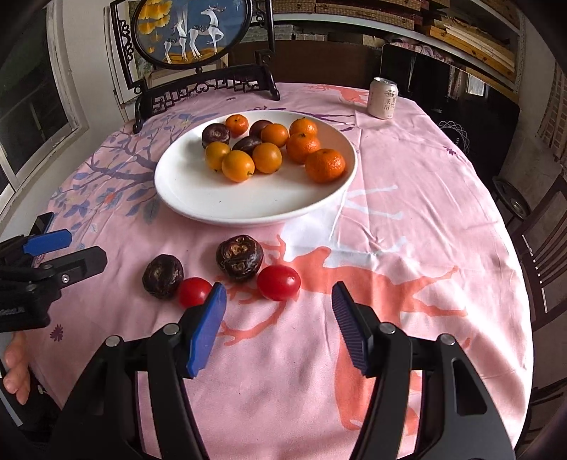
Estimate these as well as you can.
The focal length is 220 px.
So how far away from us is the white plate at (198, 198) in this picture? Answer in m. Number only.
0.241
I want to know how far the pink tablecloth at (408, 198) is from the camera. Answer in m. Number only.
0.238
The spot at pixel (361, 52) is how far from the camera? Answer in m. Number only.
0.775
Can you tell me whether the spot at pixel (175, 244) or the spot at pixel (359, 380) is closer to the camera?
spot at pixel (359, 380)
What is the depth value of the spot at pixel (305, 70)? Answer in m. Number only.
0.931
